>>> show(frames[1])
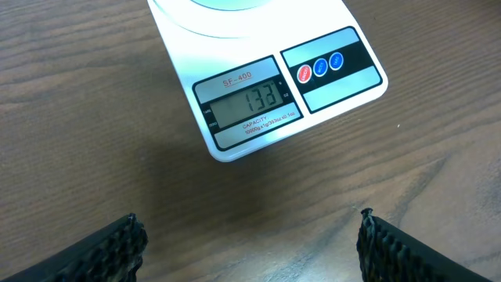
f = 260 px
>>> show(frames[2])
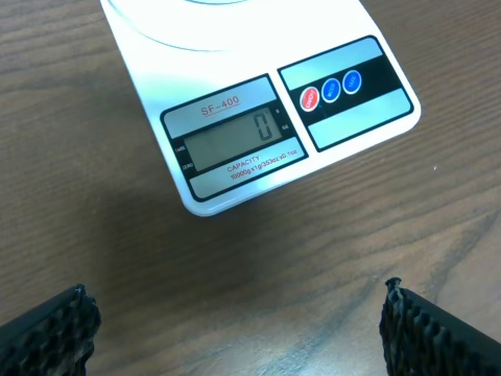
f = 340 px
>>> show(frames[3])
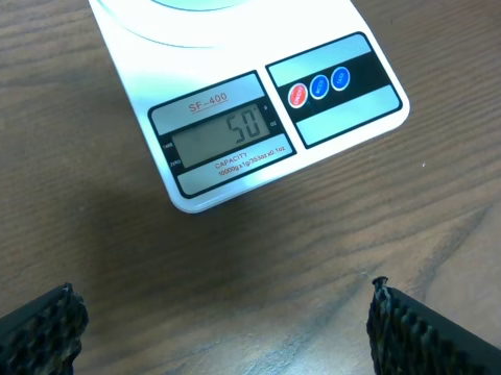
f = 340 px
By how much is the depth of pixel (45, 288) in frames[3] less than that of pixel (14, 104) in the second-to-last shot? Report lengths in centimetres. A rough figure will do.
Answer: 4
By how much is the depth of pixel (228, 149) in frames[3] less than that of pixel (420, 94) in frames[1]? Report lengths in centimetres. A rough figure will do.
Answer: 3
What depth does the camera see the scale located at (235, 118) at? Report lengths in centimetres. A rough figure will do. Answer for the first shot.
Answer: 19
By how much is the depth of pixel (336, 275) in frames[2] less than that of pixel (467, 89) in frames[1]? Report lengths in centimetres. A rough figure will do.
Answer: 3
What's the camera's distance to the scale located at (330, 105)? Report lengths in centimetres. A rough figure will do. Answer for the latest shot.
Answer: 20
